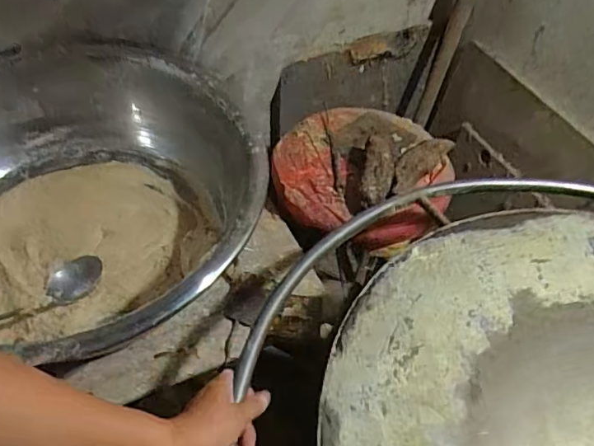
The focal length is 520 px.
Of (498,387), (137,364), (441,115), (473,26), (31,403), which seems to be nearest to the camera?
(31,403)

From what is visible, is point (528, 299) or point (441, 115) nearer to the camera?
point (528, 299)

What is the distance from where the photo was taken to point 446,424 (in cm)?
50.7

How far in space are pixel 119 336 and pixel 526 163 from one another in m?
0.96

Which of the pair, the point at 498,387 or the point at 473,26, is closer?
the point at 498,387

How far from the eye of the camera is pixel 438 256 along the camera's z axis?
0.65m

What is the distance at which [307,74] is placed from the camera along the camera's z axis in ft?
3.83

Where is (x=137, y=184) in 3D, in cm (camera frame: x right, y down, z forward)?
(-29.8, -7.1, 96.4)

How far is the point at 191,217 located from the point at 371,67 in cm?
61.7

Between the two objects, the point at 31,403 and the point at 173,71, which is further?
the point at 173,71

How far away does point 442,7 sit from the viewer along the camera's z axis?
3.964 feet

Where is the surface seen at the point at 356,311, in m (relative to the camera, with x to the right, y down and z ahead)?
(0.067, 0.101, 0.593)

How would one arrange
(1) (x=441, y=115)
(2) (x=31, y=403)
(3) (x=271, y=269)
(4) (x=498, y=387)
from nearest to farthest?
1. (2) (x=31, y=403)
2. (4) (x=498, y=387)
3. (3) (x=271, y=269)
4. (1) (x=441, y=115)

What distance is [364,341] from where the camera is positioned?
1.852 feet

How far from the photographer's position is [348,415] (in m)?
0.51

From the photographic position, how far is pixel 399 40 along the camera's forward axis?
1244mm

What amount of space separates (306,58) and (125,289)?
62.6cm

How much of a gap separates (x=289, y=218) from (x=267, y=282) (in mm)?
140

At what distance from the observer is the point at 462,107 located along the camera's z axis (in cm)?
129.7

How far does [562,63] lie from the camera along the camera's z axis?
44.77 inches

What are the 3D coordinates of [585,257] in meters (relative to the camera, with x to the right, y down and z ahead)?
(0.360, 0.044, 0.660)

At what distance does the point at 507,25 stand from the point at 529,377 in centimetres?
88.0

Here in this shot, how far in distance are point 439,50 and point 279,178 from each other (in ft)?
1.93
